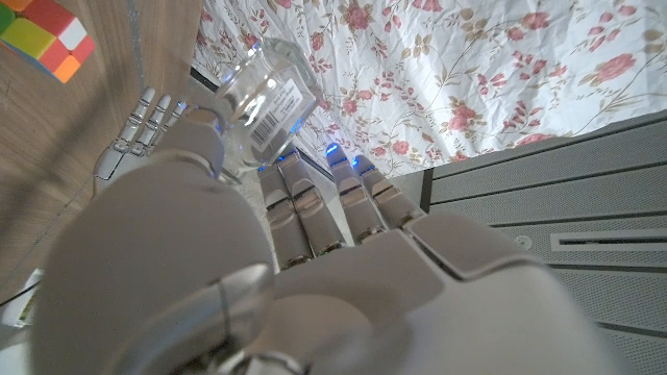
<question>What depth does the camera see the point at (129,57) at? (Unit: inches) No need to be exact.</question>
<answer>17in.</answer>
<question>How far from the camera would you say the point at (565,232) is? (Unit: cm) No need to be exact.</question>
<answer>111cm.</answer>
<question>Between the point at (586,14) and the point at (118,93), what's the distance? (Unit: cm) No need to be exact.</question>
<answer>83cm.</answer>
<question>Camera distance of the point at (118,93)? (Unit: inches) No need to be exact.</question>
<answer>18in.</answer>
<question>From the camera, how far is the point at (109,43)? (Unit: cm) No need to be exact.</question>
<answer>35cm.</answer>
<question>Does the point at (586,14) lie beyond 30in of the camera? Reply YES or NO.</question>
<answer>NO.</answer>
